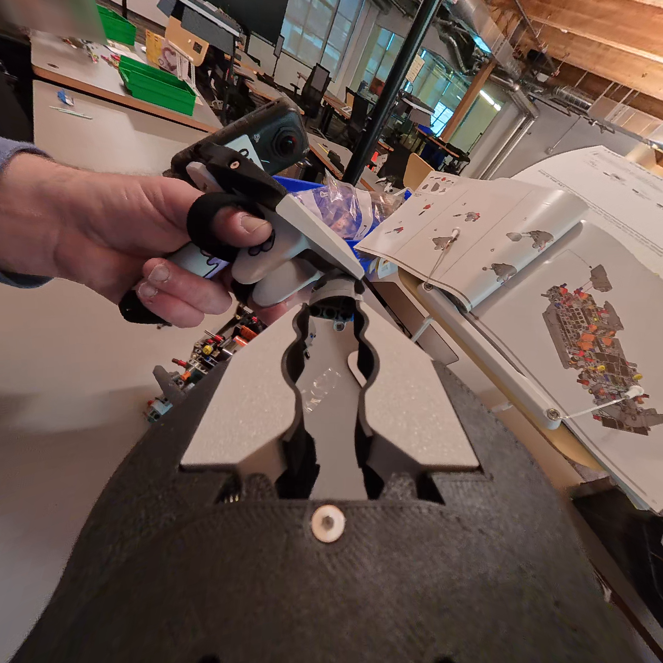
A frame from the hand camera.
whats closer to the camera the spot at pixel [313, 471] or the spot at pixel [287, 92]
the spot at pixel [313, 471]
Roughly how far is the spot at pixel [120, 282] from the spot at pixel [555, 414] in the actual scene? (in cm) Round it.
40 cm
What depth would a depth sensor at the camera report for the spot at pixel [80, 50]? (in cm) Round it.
140 cm
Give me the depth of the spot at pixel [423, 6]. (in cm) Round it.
76 cm
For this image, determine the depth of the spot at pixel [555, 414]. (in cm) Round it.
28 cm
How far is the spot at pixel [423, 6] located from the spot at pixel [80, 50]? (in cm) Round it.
172 cm
